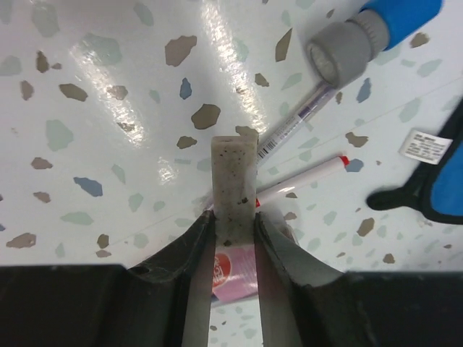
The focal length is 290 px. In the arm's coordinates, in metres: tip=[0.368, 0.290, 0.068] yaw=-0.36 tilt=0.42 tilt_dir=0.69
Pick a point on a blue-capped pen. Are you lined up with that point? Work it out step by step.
Blue-capped pen: pixel (294, 124)
Going straight down, the gripper lands at: (234, 212)
Offset right in the image ≈ 0.050 m
Offset up in the image ≈ 0.029 m
Image right, in the arm's axes = (cos(yaw), sin(yaw)) = (cos(-0.36), sin(-0.36)) = (0.936, -0.352)
Image up, in the arm's axes = (-sin(yaw), cos(yaw)) = (0.352, 0.936)
Move = offset right * image right + offset up * image up = 0.050 * (0.936, -0.352) + 0.029 * (0.352, 0.936) = (0.057, 0.010) m
Target = tip + move = (0.368, 0.290) + (0.057, 0.010) = (0.425, 0.300) m
Distance to move = sqrt(0.057^2 + 0.010^2) = 0.058 m
Lined up (within 0.02 m)? 0.058 >= 0.02, so no
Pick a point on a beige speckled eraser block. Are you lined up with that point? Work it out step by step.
Beige speckled eraser block: pixel (234, 170)
Going straight down, the gripper lands at: (234, 212)
Offset right in the image ≈ -0.003 m
Offset up in the image ≈ 0.030 m
Image right, in the arm's axes = (cos(yaw), sin(yaw)) = (cos(-0.36), sin(-0.36)) = (0.936, -0.352)
Image up, in the arm's axes = (-sin(yaw), cos(yaw)) = (0.352, 0.936)
Move = offset right * image right + offset up * image up = -0.003 * (0.936, -0.352) + 0.030 * (0.352, 0.936) = (0.008, 0.029) m
Target = tip + move = (0.368, 0.290) + (0.008, 0.029) = (0.376, 0.319) m
Distance to move = sqrt(0.008^2 + 0.029^2) = 0.030 m
Lined up (within 0.02 m)? 0.030 >= 0.02, so no
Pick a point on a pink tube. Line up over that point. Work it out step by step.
Pink tube: pixel (236, 277)
Going straight down, the gripper lands at: (234, 212)
Offset right in the image ≈ 0.005 m
Offset up in the image ≈ -0.069 m
Image right, in the arm's axes = (cos(yaw), sin(yaw)) = (cos(-0.36), sin(-0.36)) = (0.936, -0.352)
Image up, in the arm's axes = (-sin(yaw), cos(yaw)) = (0.352, 0.936)
Move = offset right * image right + offset up * image up = 0.005 * (0.936, -0.352) + (-0.069) * (0.352, 0.936) = (-0.020, -0.066) m
Target = tip + move = (0.368, 0.290) + (-0.020, -0.066) = (0.348, 0.224) m
Distance to move = sqrt((-0.020)^2 + (-0.066)^2) = 0.069 m
Lined up before the move (within 0.02 m)? 0.069 >= 0.02, so no
